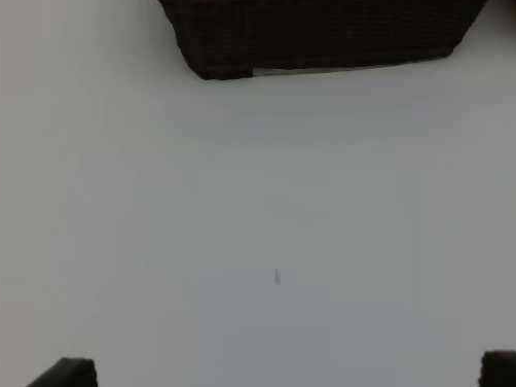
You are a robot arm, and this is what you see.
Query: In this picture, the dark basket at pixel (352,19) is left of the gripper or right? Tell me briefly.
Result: right
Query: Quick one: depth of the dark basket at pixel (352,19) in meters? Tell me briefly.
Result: Around 0.486 m.
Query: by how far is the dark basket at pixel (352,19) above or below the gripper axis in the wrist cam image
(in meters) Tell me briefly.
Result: Nudge it 0.031 m up.
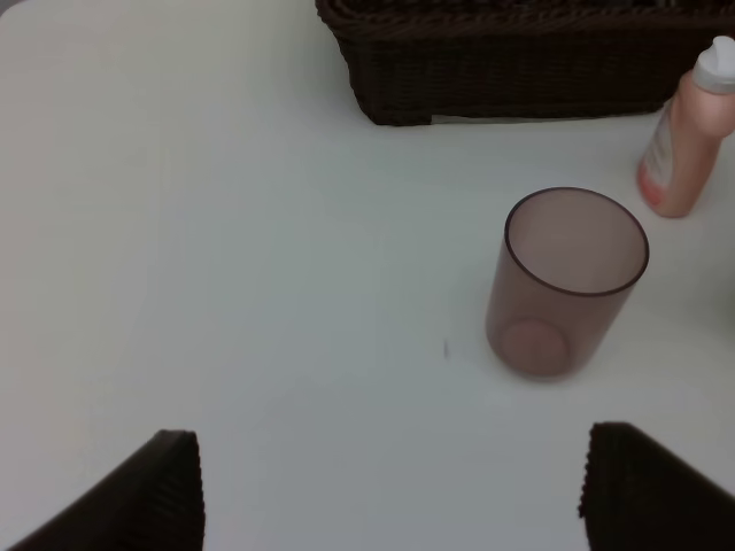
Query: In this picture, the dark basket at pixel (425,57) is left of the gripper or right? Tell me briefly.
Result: right
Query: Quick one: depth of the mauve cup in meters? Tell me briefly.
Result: Around 0.377 m.
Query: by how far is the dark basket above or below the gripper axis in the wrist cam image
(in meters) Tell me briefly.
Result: Nudge it 0.030 m up.
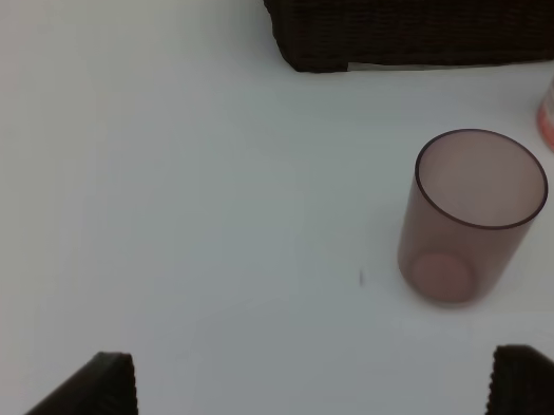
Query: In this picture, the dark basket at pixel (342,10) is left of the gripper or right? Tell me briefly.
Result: right
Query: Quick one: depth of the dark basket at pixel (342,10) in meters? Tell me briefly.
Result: Around 0.466 m.
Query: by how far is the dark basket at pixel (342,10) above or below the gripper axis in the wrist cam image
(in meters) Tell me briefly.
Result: Nudge it 0.030 m up.
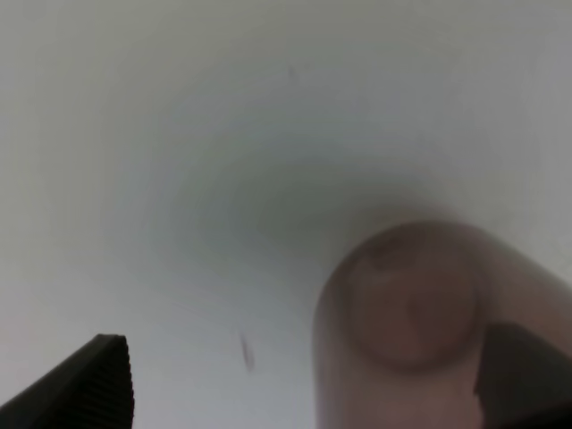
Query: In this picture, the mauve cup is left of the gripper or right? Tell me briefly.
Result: right
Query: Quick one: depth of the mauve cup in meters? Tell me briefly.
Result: Around 0.175 m.
